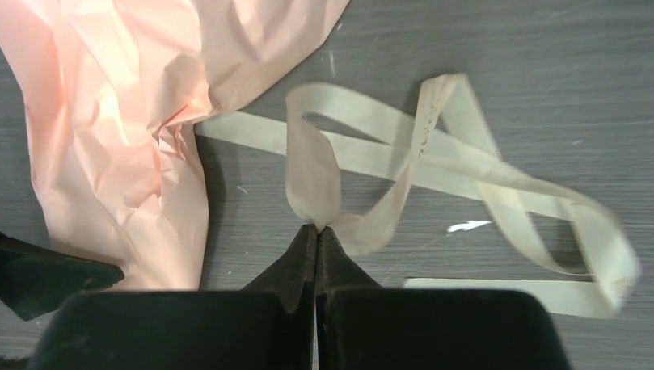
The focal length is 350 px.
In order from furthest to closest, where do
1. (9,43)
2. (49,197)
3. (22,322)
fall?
(22,322) > (49,197) > (9,43)

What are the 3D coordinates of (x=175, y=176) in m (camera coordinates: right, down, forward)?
(-0.098, -0.005, 0.224)

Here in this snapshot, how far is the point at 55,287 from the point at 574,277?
14.60 inches

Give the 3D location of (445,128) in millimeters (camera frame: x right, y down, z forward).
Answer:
(81, -39, 240)

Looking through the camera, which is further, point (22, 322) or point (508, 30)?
point (22, 322)

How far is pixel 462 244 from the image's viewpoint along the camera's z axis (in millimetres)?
252

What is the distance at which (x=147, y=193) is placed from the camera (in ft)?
0.735

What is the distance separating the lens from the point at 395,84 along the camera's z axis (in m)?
0.240

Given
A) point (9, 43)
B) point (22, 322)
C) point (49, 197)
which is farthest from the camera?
point (22, 322)

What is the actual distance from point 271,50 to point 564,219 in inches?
8.92

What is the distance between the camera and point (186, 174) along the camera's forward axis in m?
0.228

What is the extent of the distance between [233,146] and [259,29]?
89 mm

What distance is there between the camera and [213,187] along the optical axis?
27.1cm

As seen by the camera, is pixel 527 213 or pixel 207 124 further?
pixel 207 124

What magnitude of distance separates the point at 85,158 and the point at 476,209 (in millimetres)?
264

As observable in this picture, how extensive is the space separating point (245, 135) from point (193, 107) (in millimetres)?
44

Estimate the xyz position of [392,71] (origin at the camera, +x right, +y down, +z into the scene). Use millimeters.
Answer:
(44, -77, 239)

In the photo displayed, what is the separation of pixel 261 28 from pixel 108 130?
12.0 cm

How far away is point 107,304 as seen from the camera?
0.107ft

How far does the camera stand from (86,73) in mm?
224

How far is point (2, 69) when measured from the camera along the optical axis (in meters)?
0.277

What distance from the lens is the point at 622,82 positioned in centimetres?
22.2
